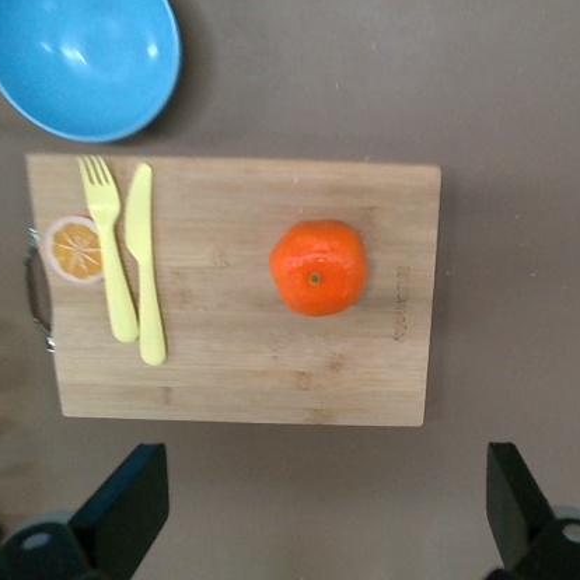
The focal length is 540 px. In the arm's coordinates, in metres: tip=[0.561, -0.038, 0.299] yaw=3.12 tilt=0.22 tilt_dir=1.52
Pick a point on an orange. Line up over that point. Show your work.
Orange: pixel (320, 265)
Spot straight below the gripper: (351, 222)
Offset right in the picture ≈ -0.022 m
Offset up in the picture ≈ -0.019 m
Picture right, in the arm's axes = (cos(yaw), sin(yaw)) = (cos(3.12), sin(3.12)) = (-1.000, 0.022)
Picture up, in the arm's axes = (-sin(yaw), cos(yaw)) = (-0.022, -1.000)
Move = offset right · picture right + offset up · picture up = -0.022 · (-1.000, 0.022) + (-0.019) · (-0.022, -1.000) = (0.022, 0.019) m
Target = tip + move = (0.561, -0.038) + (0.022, 0.019) = (0.583, -0.019) m
Length of the move = √(0.022² + 0.019²) = 0.029 m
Lined up before moving (within 0.02 m)? 0.029 ≥ 0.02, so no
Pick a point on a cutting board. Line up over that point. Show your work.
Cutting board: pixel (257, 362)
Spot straight below the gripper: (351, 222)
Offset right in the picture ≈ -0.086 m
Offset up in the picture ≈ -0.127 m
Picture right, in the arm's axes = (cos(yaw), sin(yaw)) = (cos(3.12), sin(3.12)) = (-1.000, 0.022)
Picture up, in the arm's axes = (-sin(yaw), cos(yaw)) = (-0.022, -1.000)
Move = offset right · picture right + offset up · picture up = -0.086 · (-1.000, 0.022) + (-0.127) · (-0.022, -1.000) = (0.089, 0.125) m
Target = tip + move = (0.561, -0.038) + (0.089, 0.125) = (0.650, 0.087) m
Length of the move = √(0.089² + 0.125²) = 0.153 m
Lined up before moving (within 0.02 m)? 0.153 ≥ 0.02, so no
